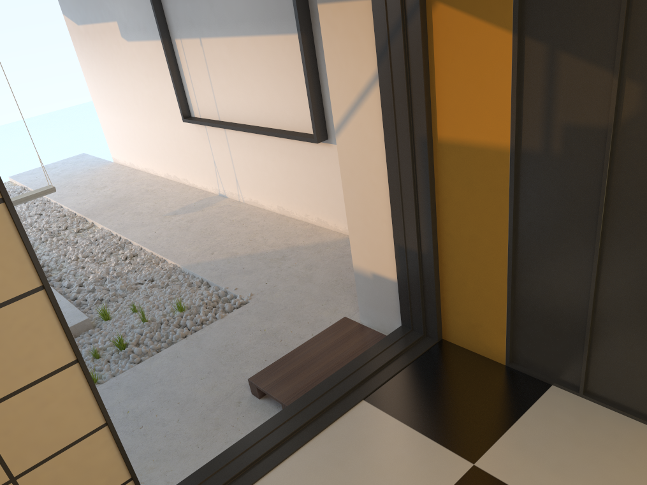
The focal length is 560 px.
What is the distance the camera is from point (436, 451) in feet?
7.14

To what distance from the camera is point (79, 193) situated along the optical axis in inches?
259

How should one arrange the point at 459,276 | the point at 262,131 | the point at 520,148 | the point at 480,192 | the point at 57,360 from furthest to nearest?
the point at 262,131 → the point at 459,276 → the point at 480,192 → the point at 520,148 → the point at 57,360

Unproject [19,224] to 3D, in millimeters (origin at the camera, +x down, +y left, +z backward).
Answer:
(-46, 794, -1482)

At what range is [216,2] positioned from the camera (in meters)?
4.52

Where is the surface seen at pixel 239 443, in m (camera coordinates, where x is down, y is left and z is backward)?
(0.87, 0.36, -2.37)

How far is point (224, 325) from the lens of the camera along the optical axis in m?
3.52

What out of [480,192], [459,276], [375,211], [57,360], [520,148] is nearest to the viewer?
[57,360]

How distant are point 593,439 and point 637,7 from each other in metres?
1.50

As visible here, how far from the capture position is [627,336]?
2094mm

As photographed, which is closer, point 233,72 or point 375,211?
point 375,211

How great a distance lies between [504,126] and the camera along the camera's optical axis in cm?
214

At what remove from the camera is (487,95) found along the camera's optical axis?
7.03 feet

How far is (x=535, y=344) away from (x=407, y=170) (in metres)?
0.95

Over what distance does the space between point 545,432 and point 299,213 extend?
3050 mm

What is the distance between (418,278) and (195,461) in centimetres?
135

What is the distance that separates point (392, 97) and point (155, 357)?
203cm

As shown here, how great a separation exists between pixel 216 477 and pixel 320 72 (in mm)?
2788

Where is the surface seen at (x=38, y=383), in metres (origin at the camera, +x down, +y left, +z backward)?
(0.41, 0.83, -1.61)

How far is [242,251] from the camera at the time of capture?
4.48 meters

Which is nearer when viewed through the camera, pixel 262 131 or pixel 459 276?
pixel 459 276

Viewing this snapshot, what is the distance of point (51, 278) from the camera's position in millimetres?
4678
